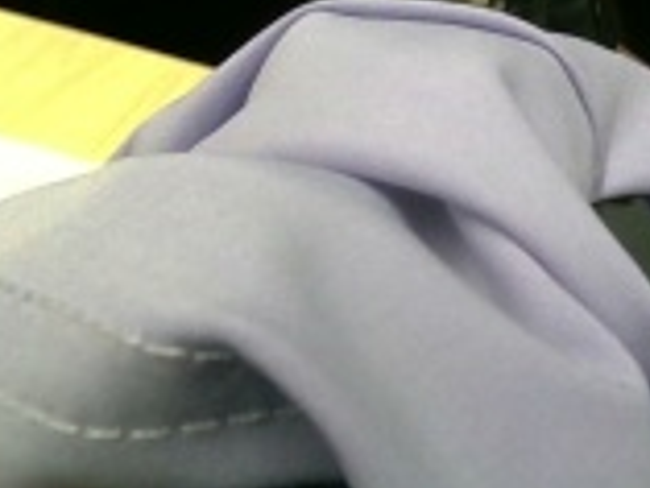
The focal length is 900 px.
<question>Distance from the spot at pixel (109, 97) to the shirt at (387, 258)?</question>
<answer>approx. 18.4 inches</answer>
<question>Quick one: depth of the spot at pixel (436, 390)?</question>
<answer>approx. 2.7 inches</answer>
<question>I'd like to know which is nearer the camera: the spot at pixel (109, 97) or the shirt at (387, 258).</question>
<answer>the shirt at (387, 258)</answer>
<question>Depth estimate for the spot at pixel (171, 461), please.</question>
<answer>approx. 2.9 inches</answer>
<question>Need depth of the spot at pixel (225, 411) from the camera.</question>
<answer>approx. 2.8 inches</answer>
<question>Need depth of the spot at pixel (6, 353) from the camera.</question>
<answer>approx. 2.9 inches</answer>
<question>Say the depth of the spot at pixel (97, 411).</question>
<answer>approx. 2.8 inches</answer>
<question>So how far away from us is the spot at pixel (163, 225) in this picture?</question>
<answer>approx. 3.0 inches</answer>
